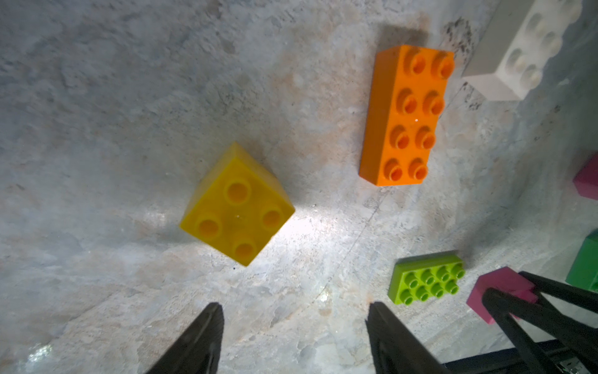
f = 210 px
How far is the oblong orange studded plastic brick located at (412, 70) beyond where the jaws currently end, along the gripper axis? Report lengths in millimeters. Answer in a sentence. Counting only the direction the gripper points, the oblong orange studded plastic brick located at (412, 70) is ahead of the jaw tips by 46 mm.
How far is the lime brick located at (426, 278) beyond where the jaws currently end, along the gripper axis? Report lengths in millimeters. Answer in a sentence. Counting only the direction the gripper points, the lime brick located at (426, 278) is ahead of the jaw tips by 58 mm.
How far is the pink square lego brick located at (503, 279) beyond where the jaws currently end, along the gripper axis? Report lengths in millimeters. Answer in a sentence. Counting only the direction the gripper points, the pink square lego brick located at (503, 279) is ahead of the jaw tips by 59 mm.
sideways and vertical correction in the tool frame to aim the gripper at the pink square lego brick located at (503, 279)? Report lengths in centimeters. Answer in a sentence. Aligning the claw with the pink square lego brick located at (503, 279) in the tool frame takes 16.9 cm right and 4.9 cm down.
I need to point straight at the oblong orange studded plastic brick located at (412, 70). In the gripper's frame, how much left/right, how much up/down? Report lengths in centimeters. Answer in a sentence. To line the gripper up with the oblong orange studded plastic brick located at (412, 70) in its own frame, it should move 5.3 cm right and 9.1 cm up.
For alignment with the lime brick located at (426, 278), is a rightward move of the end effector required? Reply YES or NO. YES
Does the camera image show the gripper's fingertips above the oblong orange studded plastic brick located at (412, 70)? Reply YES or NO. NO.
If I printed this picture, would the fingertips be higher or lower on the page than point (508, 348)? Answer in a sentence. In the picture, the fingertips appear higher than point (508, 348).
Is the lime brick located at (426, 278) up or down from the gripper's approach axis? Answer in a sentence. In gripper coordinates, pointing straight at the lime brick located at (426, 278) requires the gripper to move down.
